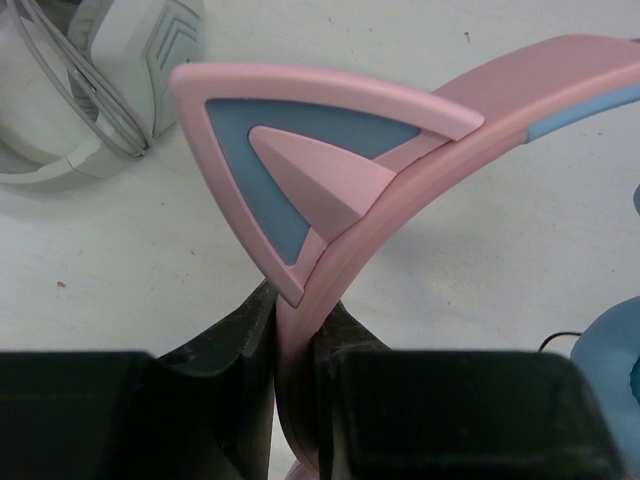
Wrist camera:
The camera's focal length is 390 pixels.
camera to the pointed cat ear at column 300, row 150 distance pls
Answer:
2.9 inches
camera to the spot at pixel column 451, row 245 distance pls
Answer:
13.3 inches
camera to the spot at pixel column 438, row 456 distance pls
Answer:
1.1 inches
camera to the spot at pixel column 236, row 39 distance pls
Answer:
13.2 inches
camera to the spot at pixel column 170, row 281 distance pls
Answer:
12.5 inches
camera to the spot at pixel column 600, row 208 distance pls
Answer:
13.8 inches
